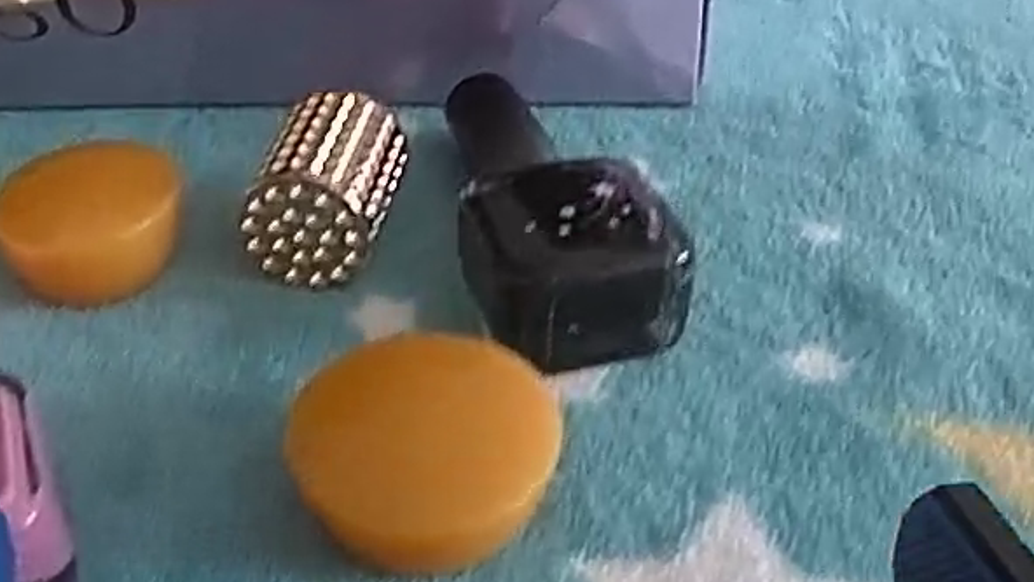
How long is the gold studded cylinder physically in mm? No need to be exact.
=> close to 37 millimetres
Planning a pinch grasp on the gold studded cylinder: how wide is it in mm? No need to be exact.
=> Around 23 millimetres, I'd say.
